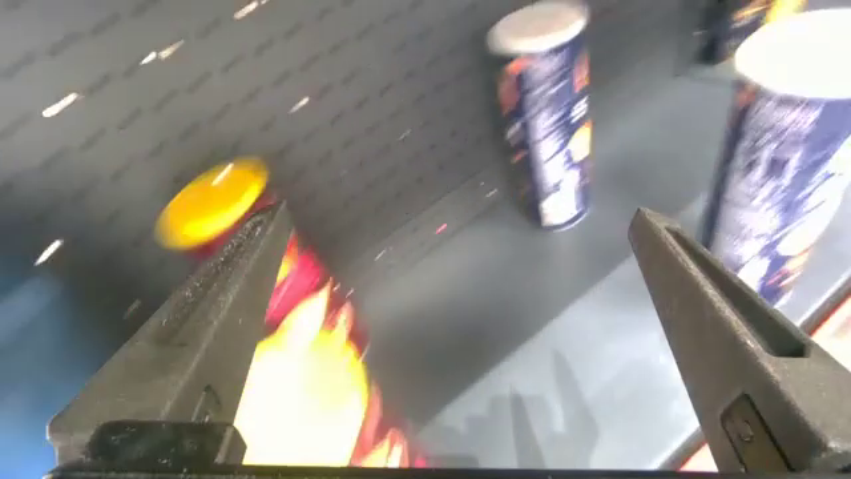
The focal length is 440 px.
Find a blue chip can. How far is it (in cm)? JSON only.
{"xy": [536, 39], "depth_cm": 31.8}
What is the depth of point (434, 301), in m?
0.439
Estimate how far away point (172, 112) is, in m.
0.294
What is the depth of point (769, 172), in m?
0.251
